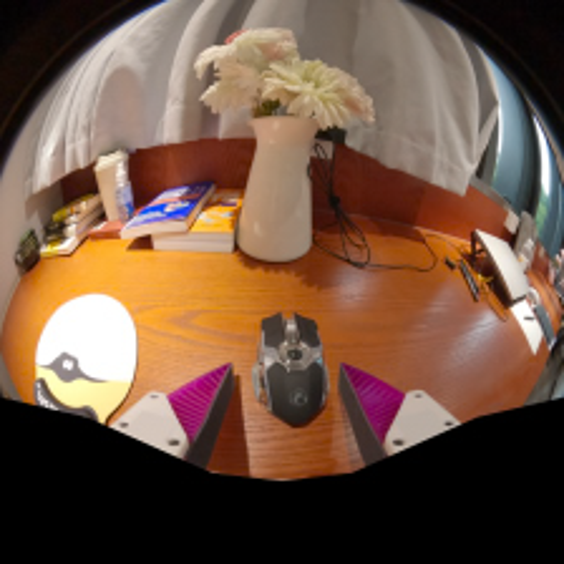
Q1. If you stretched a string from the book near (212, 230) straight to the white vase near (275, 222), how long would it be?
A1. 10.7 centimeters

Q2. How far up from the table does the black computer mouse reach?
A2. 3.6 centimeters

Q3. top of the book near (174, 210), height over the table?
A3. 6.4 centimeters

